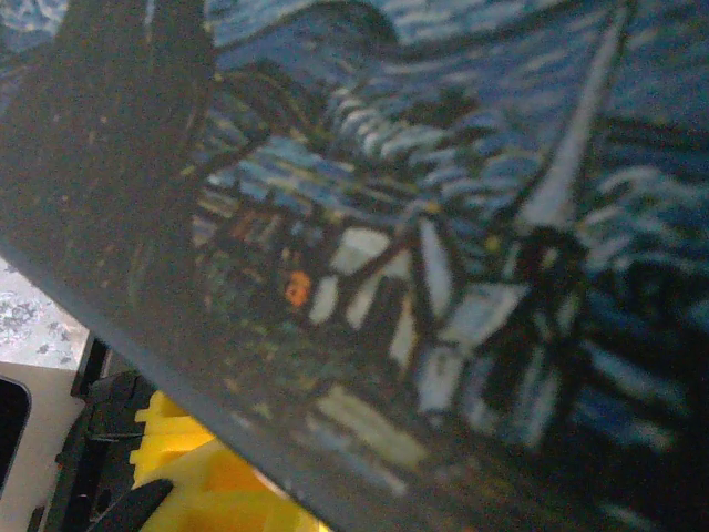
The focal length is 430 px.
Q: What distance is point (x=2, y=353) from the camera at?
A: Estimated at 531 mm.
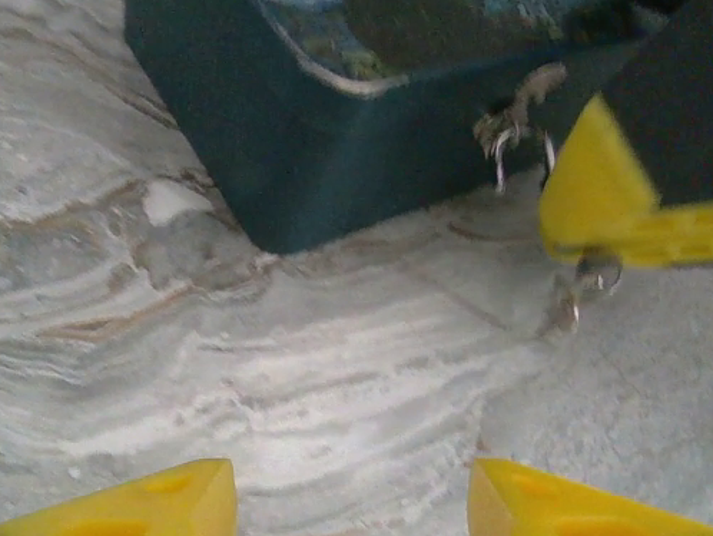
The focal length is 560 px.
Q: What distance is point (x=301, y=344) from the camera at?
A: Estimated at 172 mm.
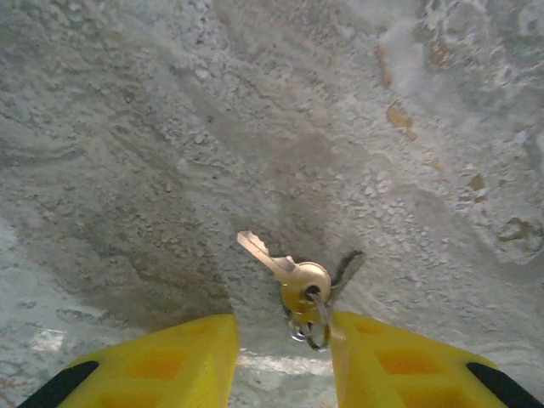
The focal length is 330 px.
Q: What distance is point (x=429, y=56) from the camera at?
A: Estimated at 89 mm.
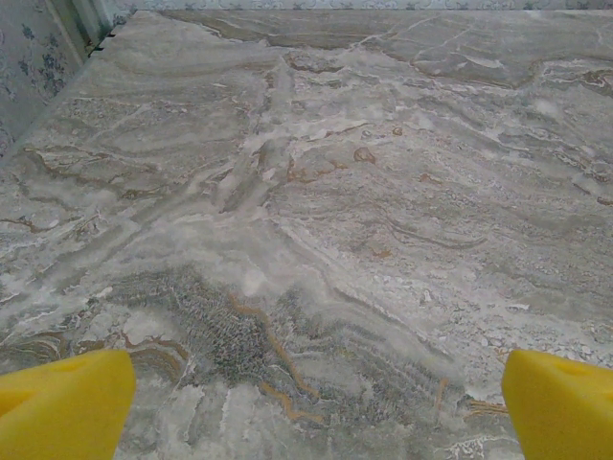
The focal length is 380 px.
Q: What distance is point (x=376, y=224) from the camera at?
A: Estimated at 202 mm.
